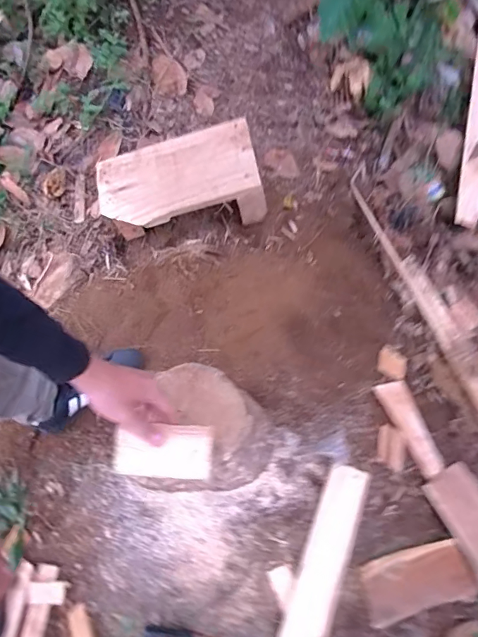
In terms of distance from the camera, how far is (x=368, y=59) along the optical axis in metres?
1.23

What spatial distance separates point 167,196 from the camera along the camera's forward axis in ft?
3.15

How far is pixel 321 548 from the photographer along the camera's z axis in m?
0.71

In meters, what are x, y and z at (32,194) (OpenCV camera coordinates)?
(-0.604, -0.363, 1.269)

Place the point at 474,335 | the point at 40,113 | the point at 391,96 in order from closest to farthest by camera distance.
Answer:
the point at 474,335 → the point at 391,96 → the point at 40,113

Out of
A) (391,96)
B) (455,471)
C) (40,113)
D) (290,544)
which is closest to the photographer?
(290,544)

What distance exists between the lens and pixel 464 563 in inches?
28.69

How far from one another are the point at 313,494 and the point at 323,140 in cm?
88.6

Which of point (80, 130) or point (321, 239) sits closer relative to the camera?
point (321, 239)

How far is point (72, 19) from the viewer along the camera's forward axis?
1336 millimetres

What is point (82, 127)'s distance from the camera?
51.08 inches

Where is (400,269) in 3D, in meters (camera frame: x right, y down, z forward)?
(0.400, -0.122, 1.079)

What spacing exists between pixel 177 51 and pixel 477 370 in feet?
3.93

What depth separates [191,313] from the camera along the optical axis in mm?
1000

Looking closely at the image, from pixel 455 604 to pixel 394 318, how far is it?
21.96 inches

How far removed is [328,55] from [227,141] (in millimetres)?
517

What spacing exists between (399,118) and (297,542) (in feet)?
3.61

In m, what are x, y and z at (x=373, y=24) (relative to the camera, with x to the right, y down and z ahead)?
(0.391, -0.858, 1.267)

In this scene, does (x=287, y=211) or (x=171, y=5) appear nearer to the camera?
(x=287, y=211)

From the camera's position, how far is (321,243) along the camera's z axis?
1.03m

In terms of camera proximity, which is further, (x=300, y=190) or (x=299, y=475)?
(x=300, y=190)

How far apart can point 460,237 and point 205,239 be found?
0.68 metres

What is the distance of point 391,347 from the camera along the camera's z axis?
37.89 inches
